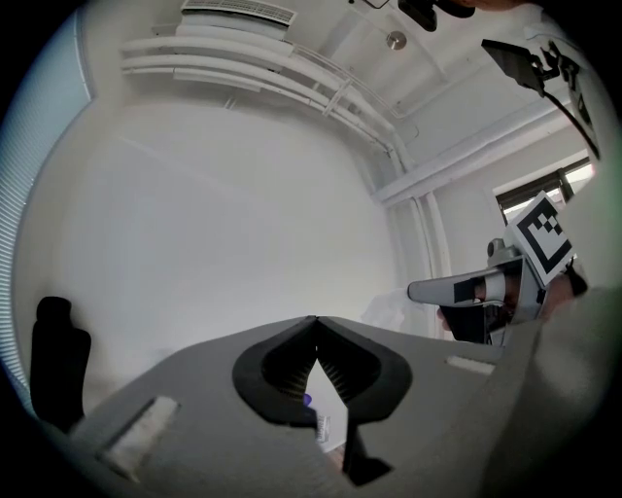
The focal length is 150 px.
<question>Quick one: depth of pixel [347, 238]?</question>
<answer>Estimated at 46 in.</answer>
<question>How far off is pixel [440, 259] from whoever took this picture?</question>
<answer>44 in.</answer>
<question>Please compare pixel [397, 182] and pixel [219, 223] and say which is nearer to the camera.</question>
<answer>Closer: pixel [219, 223]</answer>
<question>Between pixel [417, 314] and pixel [308, 192], which is further from where the shot was taken?</question>
<answer>It would be pixel [417, 314].</answer>
<question>What's the distance to pixel [367, 294] from the camera position?</question>
<answer>Looks like 45 in.</answer>
<question>Estimate, in the real 3D scene, the distance from pixel [347, 238] to pixel [397, 182].</question>
<answer>It comes to 32 in.</answer>
<question>How far would I have to move to get from pixel [308, 192] to pixel [417, 314] in a straight line?</question>
<answer>I get 67 in.</answer>
<question>Quick check: how far is pixel [440, 259] from pixel [219, 223]?</question>
<answer>~70 in</answer>
